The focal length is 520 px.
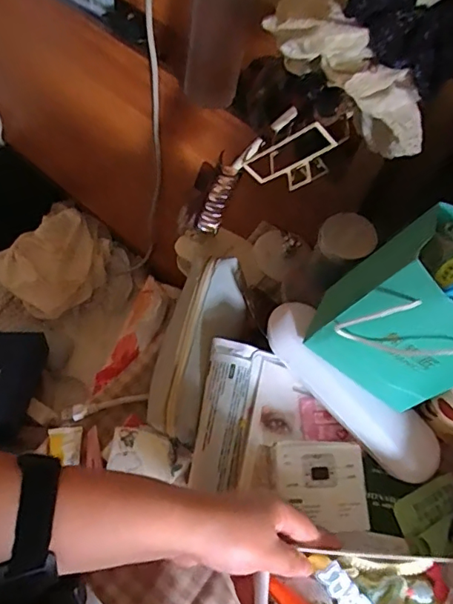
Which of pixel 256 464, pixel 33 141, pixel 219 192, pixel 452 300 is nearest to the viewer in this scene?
pixel 452 300

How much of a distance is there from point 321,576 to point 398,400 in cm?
16.3

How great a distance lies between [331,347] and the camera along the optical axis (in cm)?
45.5

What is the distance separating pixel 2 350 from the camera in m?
0.85

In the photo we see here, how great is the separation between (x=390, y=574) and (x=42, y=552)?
0.26 meters

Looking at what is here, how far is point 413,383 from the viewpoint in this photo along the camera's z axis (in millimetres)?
433

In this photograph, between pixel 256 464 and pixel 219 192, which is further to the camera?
pixel 219 192

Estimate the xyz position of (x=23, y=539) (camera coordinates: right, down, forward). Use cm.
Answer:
(-12.1, 14.1, 30.8)

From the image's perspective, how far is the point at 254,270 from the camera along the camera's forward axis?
62.2cm

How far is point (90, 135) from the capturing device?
3.093ft

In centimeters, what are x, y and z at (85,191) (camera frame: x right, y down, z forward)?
(-29.0, -22.7, 105.9)

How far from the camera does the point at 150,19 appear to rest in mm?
633

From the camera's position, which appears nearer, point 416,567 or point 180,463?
point 416,567

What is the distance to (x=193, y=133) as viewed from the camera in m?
0.68

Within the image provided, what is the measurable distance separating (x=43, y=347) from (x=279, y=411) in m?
0.50

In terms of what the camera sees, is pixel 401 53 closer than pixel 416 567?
Yes

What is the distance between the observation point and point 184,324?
0.53 meters

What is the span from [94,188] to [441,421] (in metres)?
0.80

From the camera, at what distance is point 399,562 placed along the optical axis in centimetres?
40.9

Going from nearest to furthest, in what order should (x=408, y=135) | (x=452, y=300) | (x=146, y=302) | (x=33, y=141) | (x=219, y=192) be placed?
(x=452, y=300) → (x=408, y=135) → (x=219, y=192) → (x=146, y=302) → (x=33, y=141)

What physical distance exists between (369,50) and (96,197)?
0.77 meters

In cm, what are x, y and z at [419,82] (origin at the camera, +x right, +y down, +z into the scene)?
(14.3, -16.2, 38.1)

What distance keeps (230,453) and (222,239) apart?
265mm
